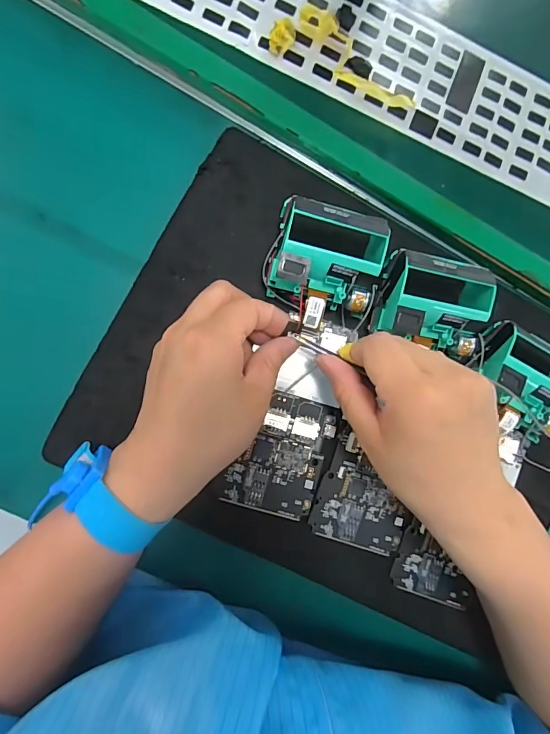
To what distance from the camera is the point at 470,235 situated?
296mm

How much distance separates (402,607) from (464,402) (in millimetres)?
174

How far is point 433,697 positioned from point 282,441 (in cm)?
15.9

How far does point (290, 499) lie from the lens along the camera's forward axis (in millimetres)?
268

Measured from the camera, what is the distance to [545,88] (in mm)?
305

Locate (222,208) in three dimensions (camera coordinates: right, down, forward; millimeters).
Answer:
(-35, -106, 274)

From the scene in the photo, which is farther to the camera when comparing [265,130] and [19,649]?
[265,130]

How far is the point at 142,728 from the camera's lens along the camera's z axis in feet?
0.539

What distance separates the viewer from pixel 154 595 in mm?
274

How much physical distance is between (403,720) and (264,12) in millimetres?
418

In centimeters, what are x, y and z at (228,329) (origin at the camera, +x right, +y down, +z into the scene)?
(-2.4, -1.9, 21.1)

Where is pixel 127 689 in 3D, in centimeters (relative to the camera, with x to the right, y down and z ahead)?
(-6.5, 14.2, 18.0)

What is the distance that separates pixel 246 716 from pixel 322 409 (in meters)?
0.162

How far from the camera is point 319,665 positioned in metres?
0.215

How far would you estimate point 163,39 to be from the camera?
26.3 centimetres

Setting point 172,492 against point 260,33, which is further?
point 260,33

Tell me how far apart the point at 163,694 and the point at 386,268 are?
0.851 ft

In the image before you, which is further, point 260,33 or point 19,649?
point 260,33

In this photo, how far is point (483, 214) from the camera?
29.7cm

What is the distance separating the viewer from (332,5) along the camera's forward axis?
279 millimetres

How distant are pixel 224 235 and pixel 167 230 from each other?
0.037 m
